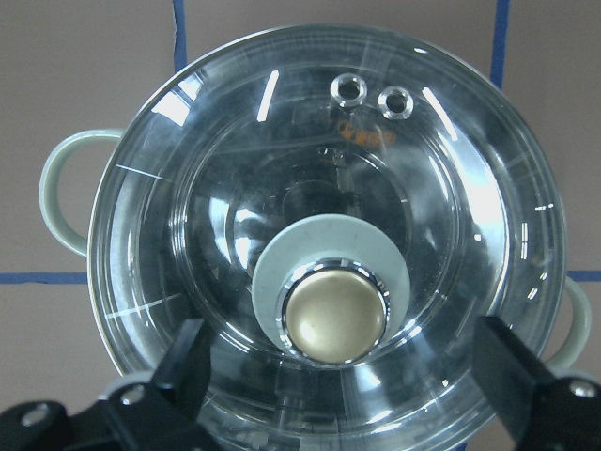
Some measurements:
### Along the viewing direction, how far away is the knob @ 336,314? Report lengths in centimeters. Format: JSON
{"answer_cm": 16.0}

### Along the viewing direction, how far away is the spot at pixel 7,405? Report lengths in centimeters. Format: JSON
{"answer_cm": 39.3}

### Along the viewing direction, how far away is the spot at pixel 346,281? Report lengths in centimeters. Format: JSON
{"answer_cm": 15.9}

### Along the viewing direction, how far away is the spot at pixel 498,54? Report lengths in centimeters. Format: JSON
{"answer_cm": 33.3}

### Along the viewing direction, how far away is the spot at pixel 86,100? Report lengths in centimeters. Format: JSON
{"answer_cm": 33.9}

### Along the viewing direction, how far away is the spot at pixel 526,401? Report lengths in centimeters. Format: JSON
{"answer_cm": 10.9}

